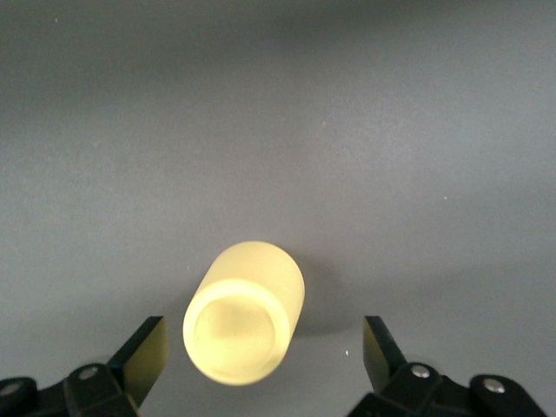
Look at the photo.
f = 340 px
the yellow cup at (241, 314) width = 6cm
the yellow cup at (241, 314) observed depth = 17cm
